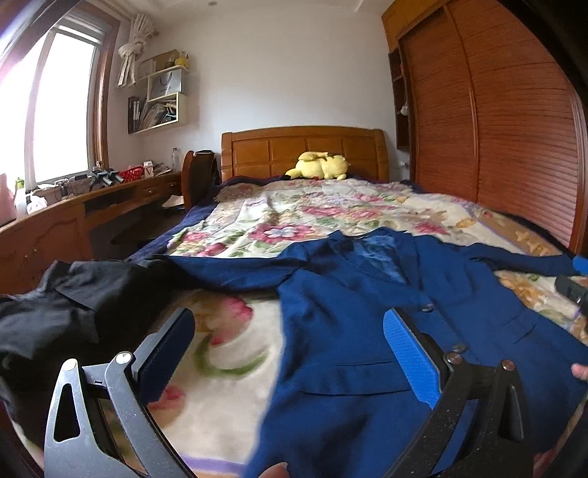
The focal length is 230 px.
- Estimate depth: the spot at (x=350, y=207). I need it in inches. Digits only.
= 41.6
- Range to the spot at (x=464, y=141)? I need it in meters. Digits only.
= 0.909
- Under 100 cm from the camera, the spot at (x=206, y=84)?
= Nope.
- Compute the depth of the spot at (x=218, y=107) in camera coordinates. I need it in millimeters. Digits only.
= 1665
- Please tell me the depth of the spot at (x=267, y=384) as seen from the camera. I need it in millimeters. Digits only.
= 230
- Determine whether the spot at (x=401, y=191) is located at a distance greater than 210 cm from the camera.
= Nope.
